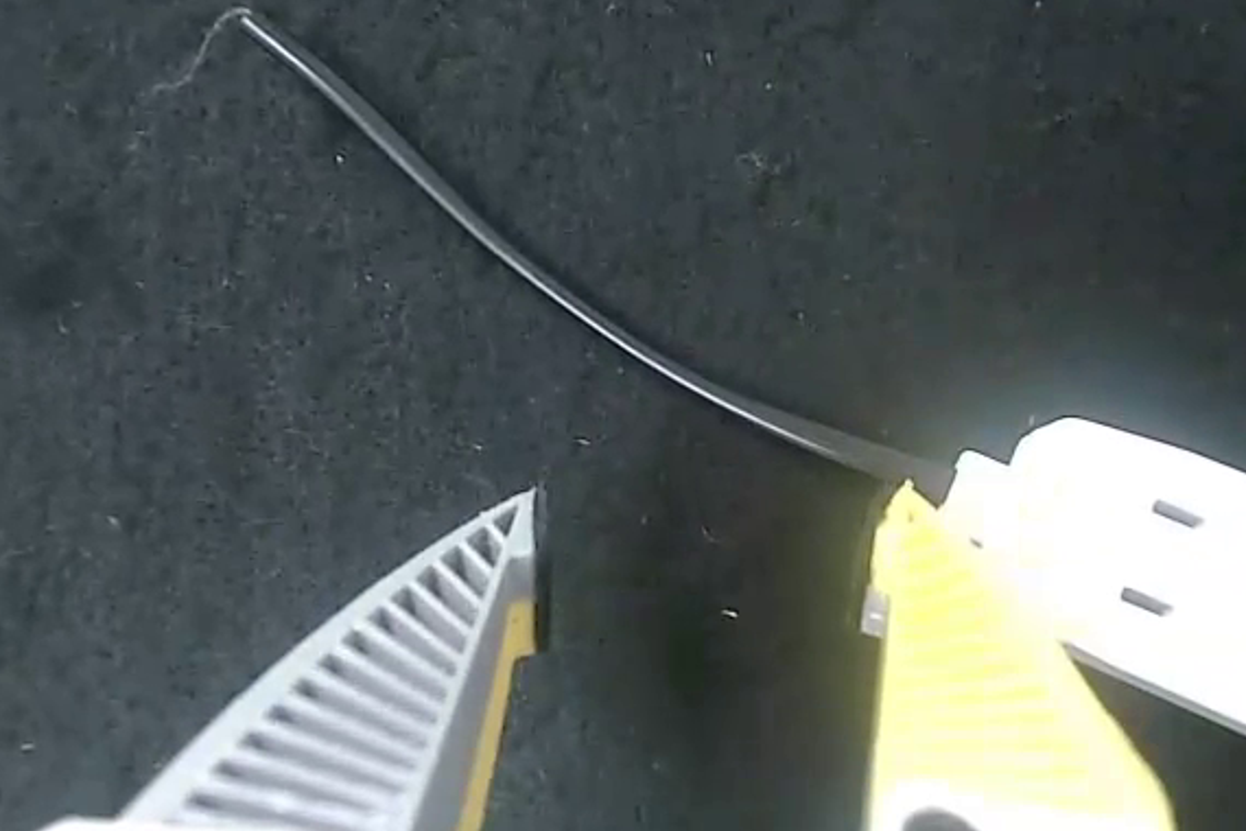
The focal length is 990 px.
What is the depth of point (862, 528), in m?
0.14
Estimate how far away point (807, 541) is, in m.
0.14
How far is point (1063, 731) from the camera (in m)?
0.08
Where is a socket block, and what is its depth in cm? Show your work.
Position in the image: (1194, 582)
Opposite edges: (1134, 684), (1221, 464)
Size in pixels = sqrt((1221 - 1134)**2 + (684 - 464)**2) = 237 px
Physical size ~ 2.9 cm
Depth = focal length * physical size / size in pixels = 990 * 2.9 / 237 = 12.1 cm
